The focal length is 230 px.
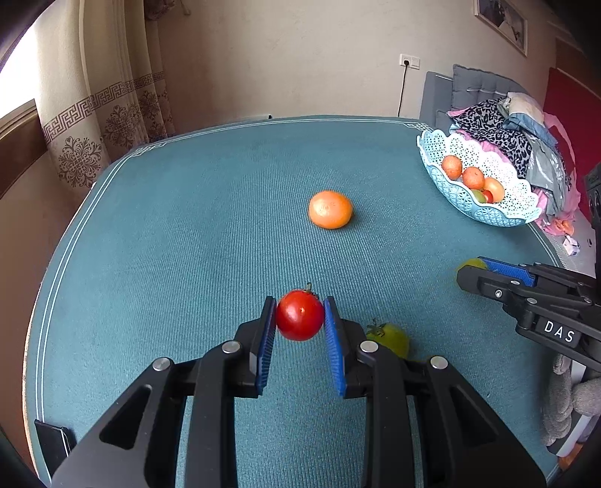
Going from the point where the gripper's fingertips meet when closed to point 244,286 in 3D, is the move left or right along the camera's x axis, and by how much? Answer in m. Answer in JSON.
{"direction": "left", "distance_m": 0.043}

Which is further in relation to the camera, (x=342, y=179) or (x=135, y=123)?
(x=135, y=123)

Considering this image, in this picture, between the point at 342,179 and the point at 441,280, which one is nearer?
the point at 441,280

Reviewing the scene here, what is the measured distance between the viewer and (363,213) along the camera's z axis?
24.5cm

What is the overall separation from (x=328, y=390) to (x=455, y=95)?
6.182ft

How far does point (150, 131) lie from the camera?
76.5 cm

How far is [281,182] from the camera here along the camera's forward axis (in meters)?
0.280

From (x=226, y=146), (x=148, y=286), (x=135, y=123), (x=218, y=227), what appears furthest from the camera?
(x=135, y=123)

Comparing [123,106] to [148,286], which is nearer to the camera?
[148,286]

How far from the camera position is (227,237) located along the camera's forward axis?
21.9 centimetres

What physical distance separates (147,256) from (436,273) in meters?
0.286

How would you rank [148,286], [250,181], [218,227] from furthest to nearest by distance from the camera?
[250,181]
[218,227]
[148,286]

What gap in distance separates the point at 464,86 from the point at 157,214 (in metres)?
1.858

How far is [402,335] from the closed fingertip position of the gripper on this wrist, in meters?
0.071

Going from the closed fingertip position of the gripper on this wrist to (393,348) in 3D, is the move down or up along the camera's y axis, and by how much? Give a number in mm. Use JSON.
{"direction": "down", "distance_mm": 27}

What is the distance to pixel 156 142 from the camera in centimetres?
42.2

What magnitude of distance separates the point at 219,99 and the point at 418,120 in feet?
3.612

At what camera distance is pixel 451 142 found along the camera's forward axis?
302mm

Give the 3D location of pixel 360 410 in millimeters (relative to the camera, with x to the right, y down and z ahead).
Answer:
(42, 110, 123)

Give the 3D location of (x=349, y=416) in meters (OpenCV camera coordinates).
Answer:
(0.035, 0.113, 0.120)

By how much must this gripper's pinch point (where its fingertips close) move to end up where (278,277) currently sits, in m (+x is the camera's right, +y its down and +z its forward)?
(-0.016, -0.010, 0.060)

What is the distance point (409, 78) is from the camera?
3.785 ft

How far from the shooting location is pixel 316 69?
42.10 inches

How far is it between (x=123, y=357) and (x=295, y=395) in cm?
14.2

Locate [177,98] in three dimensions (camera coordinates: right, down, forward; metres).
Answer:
(-0.696, -0.855, 0.997)

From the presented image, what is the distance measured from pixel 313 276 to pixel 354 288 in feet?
0.117

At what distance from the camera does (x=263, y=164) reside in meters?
0.310
